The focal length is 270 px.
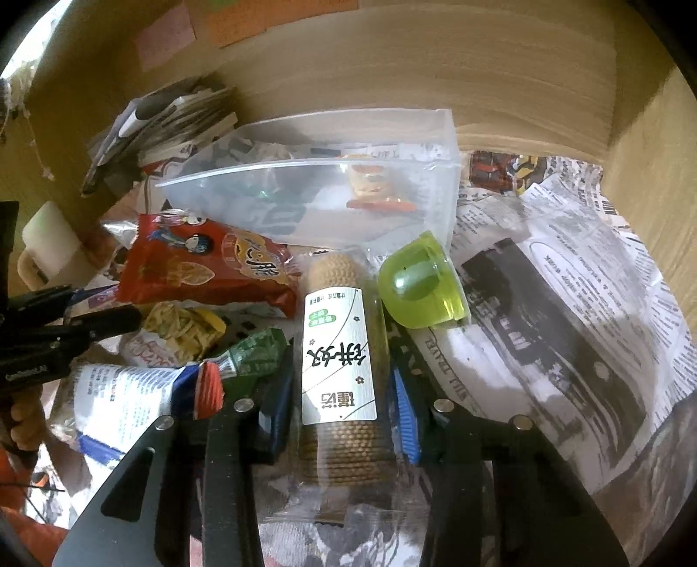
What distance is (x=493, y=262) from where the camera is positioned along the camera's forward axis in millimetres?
168

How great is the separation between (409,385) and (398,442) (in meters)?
0.022

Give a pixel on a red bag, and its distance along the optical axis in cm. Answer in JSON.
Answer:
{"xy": [196, 266], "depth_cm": 12.8}

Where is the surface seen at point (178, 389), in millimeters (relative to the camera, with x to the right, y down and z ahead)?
(-62, 38, 83)

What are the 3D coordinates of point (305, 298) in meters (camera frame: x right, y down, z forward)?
(-0.017, 0.004, 0.125)

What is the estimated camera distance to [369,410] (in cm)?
8.3

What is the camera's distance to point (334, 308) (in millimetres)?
111

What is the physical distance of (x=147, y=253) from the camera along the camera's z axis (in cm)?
11.6

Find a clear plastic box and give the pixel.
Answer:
[305, 166]

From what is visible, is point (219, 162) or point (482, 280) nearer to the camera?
point (482, 280)

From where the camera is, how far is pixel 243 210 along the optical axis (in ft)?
0.657

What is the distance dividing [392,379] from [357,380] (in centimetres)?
1.7

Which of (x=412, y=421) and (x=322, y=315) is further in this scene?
(x=322, y=315)

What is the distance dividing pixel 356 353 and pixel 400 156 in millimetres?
284

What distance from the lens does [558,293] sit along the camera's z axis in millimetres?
141

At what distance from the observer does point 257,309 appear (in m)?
0.150

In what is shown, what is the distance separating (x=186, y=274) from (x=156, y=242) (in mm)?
33

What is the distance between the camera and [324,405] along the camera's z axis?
0.280 ft

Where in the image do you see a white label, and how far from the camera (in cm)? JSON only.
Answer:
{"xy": [338, 363], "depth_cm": 9.5}

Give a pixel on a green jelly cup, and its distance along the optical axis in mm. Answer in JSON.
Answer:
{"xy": [418, 284], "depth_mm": 129}

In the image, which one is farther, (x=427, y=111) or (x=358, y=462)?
(x=427, y=111)
